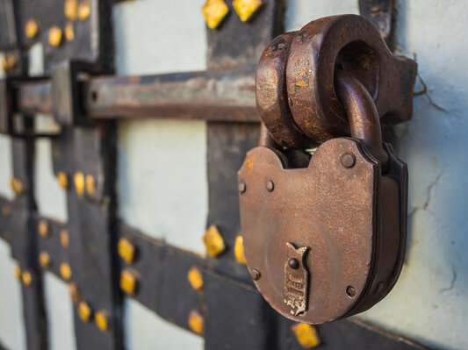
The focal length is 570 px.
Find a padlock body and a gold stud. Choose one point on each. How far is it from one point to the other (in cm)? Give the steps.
Padlock body: pixel (320, 231), depth ≈ 31.9 cm
Gold stud: pixel (213, 241), depth ≈ 51.1 cm
Offset across the image ≈ 8.1 cm
Depth offset = 51.1 - 31.9 = 19.2 cm
Total distance = sqrt(offset across the image^2 + depth offset^2) = sqrt(8.1^2 + 19.2^2) = 20.8 cm
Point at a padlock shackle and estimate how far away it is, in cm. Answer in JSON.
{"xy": [361, 114], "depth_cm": 31.1}
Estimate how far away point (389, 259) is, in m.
0.32
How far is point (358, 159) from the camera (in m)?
0.30
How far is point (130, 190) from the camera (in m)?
0.65
